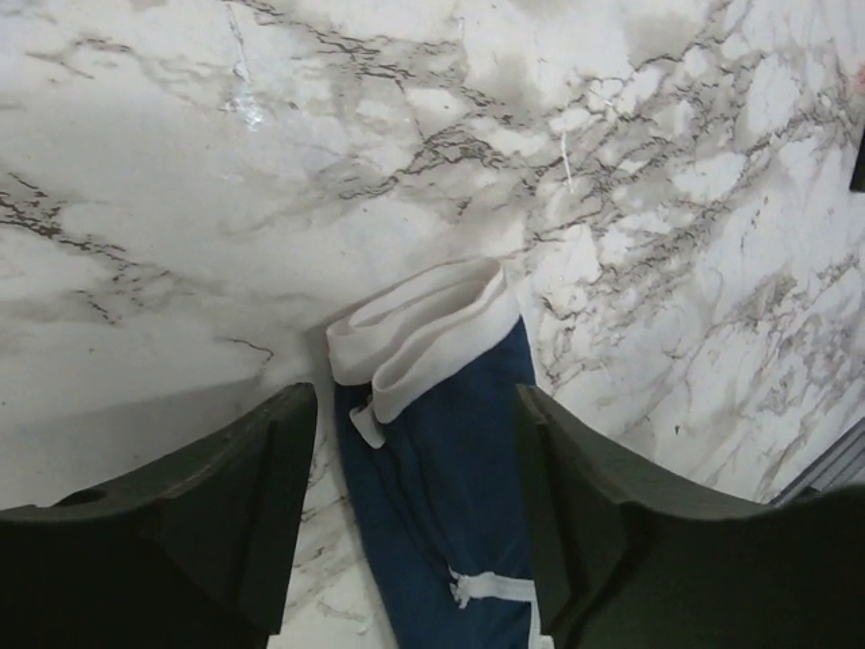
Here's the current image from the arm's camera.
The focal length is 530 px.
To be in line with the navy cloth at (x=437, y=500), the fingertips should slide 7 millimetres right.
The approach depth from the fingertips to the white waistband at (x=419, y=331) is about 28 millimetres.
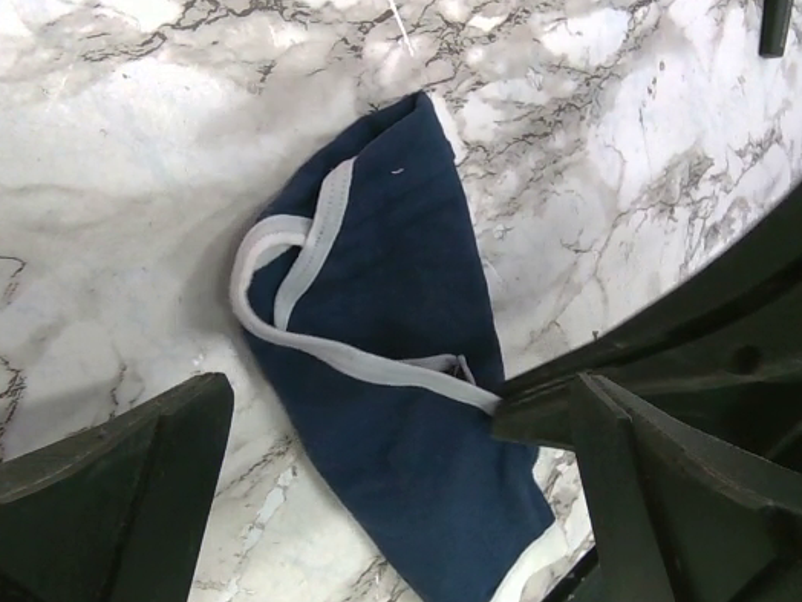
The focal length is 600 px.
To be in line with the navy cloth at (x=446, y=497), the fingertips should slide 15 millimetres right.
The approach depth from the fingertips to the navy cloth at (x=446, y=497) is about 14 millimetres.
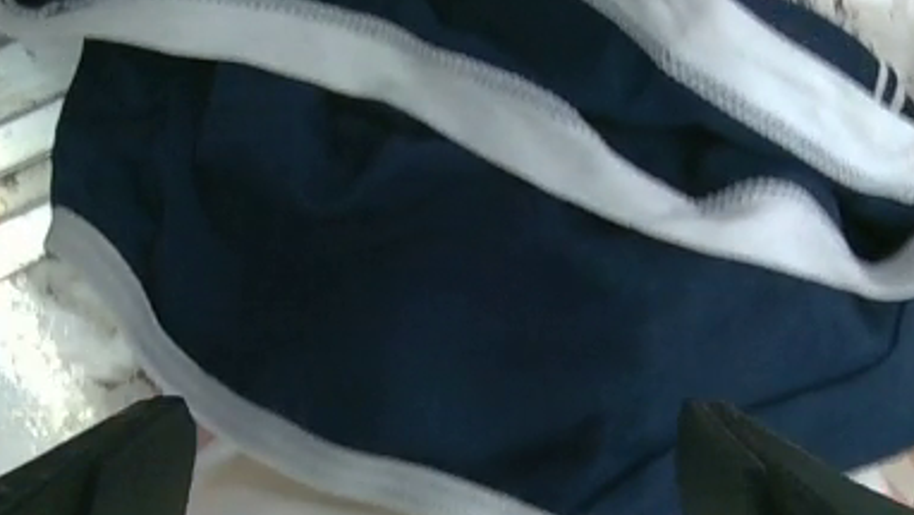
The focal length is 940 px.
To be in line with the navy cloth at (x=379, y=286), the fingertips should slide 11 millimetres left.
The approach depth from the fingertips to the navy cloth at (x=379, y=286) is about 34 millimetres.
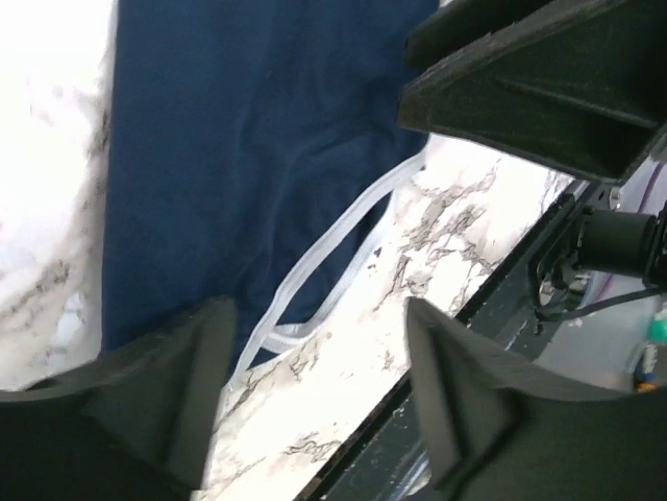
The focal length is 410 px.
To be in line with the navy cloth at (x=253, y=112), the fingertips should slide 26 millimetres left.
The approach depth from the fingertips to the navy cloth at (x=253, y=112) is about 66 millimetres.
